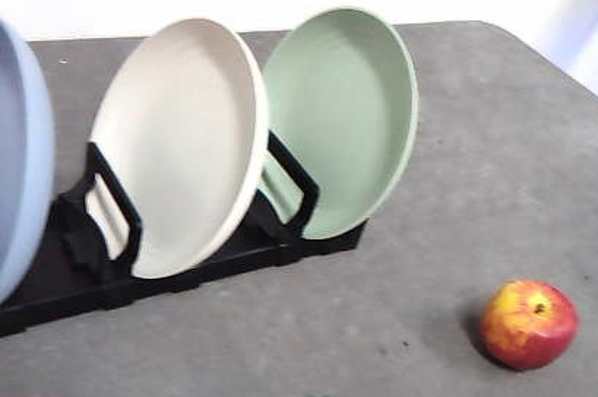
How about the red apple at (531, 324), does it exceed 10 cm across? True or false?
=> False
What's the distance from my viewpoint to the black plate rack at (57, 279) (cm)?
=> I'd estimate 51.4 cm.
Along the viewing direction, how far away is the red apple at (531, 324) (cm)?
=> I'd say 52.6 cm.
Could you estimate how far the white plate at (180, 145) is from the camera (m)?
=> I'd estimate 0.539 m.
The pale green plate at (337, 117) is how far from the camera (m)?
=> The camera is 0.597 m from the pale green plate at (337, 117).
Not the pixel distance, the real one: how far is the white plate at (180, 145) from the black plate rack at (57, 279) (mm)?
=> Straight line: 144 mm.
